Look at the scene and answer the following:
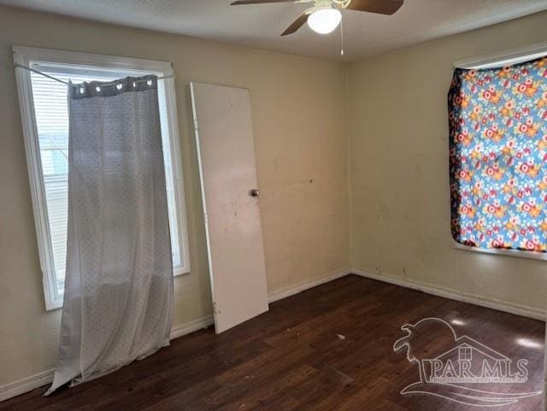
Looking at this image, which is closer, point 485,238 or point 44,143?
point 44,143

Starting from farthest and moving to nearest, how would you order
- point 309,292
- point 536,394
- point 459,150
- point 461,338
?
point 309,292, point 459,150, point 461,338, point 536,394

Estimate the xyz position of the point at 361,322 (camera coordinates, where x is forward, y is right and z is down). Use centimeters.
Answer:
(305, 72, 96)

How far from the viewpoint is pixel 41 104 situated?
234cm

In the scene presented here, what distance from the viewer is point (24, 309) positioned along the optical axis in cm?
232

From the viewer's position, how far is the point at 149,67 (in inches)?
107

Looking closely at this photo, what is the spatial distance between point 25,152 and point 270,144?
194 centimetres

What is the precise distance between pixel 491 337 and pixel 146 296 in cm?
251

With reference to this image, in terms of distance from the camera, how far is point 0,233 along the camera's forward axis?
2227 millimetres

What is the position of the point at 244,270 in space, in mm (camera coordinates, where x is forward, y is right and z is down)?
(3232, -248, 563)

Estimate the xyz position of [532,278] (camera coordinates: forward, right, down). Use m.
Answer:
(2.97, 2.06, 0.58)

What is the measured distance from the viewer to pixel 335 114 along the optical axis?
13.2 feet

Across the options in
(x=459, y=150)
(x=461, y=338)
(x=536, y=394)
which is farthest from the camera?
(x=459, y=150)

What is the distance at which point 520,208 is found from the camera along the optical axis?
292 cm

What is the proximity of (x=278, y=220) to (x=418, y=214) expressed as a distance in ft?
4.48

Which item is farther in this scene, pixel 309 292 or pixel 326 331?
pixel 309 292

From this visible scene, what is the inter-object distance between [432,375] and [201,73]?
2722 mm

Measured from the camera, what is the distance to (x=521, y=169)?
288cm

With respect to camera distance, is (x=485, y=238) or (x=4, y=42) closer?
(x=4, y=42)

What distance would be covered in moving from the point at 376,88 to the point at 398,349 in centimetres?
252

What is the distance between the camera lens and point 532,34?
2.77 meters

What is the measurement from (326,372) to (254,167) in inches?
69.4

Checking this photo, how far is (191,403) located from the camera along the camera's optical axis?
2.16 m
